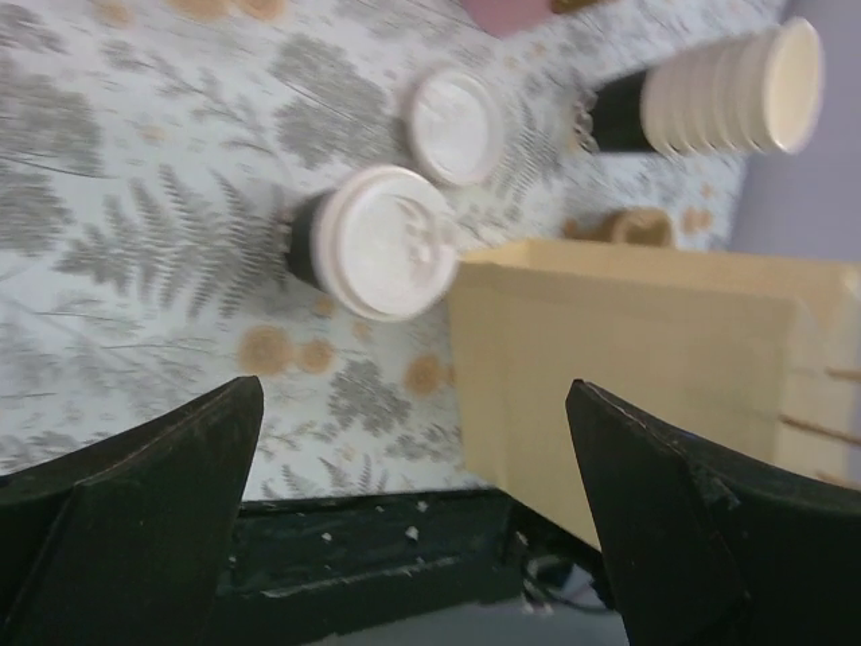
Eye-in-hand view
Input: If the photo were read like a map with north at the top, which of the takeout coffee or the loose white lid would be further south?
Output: the takeout coffee
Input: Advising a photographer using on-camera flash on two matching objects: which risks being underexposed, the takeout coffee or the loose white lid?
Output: the loose white lid
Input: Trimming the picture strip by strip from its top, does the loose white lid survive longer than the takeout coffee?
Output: no
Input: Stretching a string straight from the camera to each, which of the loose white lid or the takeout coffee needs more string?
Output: the loose white lid
